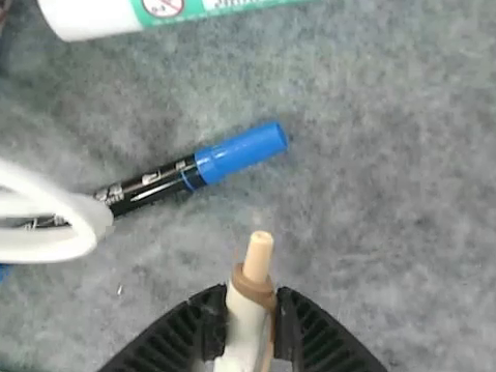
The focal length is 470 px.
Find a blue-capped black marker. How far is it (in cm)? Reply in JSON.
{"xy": [201, 169], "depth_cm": 14.0}
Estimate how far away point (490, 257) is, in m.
0.15
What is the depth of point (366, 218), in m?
0.15
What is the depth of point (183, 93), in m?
0.14
